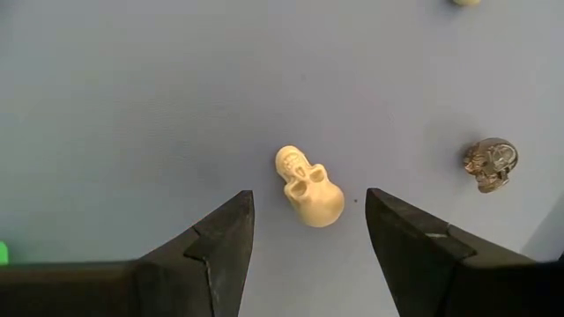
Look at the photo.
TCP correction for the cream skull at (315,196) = 0.3 cm right; 0.5 cm up.
